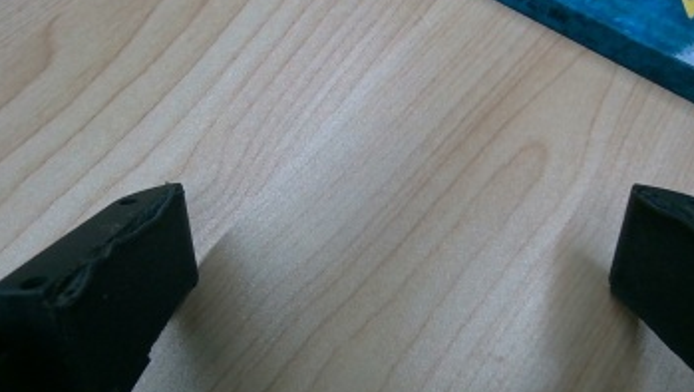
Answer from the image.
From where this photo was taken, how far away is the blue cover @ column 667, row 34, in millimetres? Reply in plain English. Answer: The blue cover @ column 667, row 34 sits about 112 millimeters away.
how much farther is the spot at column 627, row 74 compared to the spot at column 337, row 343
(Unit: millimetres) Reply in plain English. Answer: About 25 millimeters further away.
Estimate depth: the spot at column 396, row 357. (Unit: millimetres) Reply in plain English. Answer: Around 89 millimeters.
